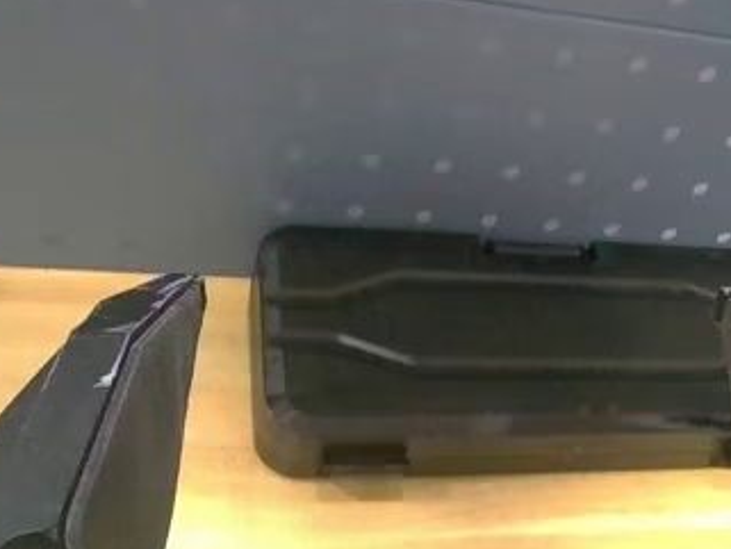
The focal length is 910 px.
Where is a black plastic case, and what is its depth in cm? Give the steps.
Pixel: (504, 351)
Edge pixels: (519, 242), (519, 470)
Apparent size = 470 - 242 = 228 px
Physical size ≈ 7.7 cm
Depth = focal length · physical size / apparent size = 910 · 7.7 / 228 = 30.7 cm
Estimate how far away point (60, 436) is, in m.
0.083
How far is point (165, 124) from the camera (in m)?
0.268
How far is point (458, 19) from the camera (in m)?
0.254
